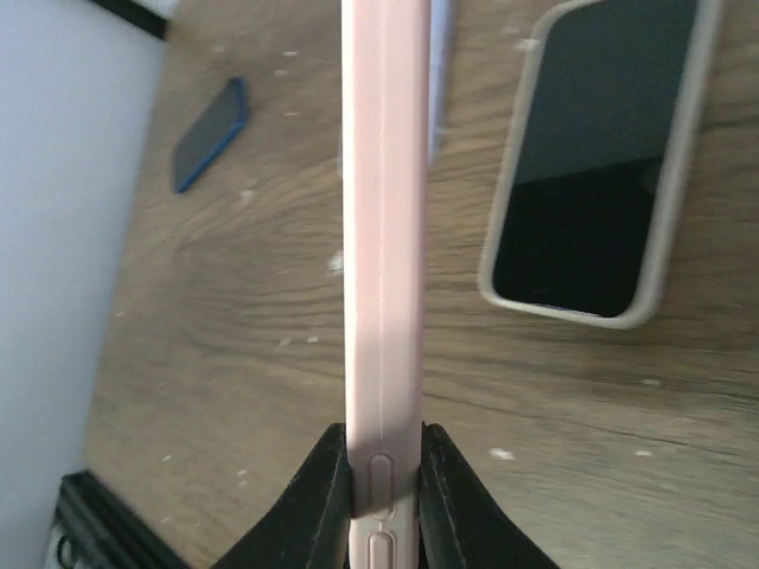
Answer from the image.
**Question:** Turning the camera which way, right or left, would succeed in moving the white-rimmed phone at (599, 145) toward the centre of the frame?
**Answer:** right

**Question:** Starting from the middle of the photo, should the arm slide right or left to avoid the white-rimmed phone?
**Answer:** left

